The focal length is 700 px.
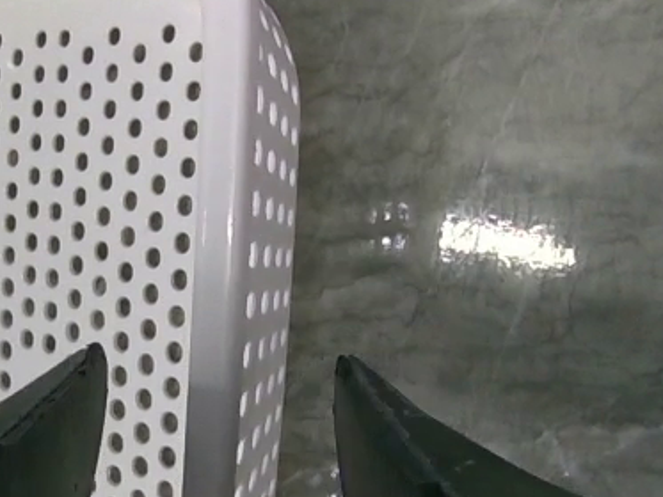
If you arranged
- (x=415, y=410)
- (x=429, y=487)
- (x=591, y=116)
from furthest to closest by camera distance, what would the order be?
(x=591, y=116), (x=415, y=410), (x=429, y=487)

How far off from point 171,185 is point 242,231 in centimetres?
10.1

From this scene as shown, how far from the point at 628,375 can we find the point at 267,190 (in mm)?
102

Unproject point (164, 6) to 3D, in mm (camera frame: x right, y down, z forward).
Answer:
(-52, -76, 216)

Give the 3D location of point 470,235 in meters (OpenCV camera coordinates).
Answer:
(0.037, -0.003, 0.194)

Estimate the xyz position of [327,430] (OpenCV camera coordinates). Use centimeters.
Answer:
(-0.1, 5.5, 21.0)

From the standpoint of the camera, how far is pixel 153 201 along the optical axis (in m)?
0.223

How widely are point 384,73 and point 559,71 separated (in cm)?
4.5

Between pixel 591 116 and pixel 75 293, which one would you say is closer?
pixel 591 116

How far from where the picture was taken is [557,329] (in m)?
0.187

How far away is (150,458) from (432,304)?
0.109 metres

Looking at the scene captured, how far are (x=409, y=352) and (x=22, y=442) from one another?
0.127m

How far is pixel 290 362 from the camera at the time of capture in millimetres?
213

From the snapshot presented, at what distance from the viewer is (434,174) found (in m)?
0.197

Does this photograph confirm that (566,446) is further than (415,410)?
Yes

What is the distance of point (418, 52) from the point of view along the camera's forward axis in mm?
198

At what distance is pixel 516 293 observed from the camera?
191mm

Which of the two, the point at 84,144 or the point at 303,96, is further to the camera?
the point at 84,144

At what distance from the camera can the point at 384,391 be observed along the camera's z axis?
121 millimetres

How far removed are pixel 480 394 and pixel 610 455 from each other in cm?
3.5

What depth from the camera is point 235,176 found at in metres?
0.125

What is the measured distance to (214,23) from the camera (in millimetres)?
125

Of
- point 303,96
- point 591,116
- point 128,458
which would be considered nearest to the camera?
point 591,116
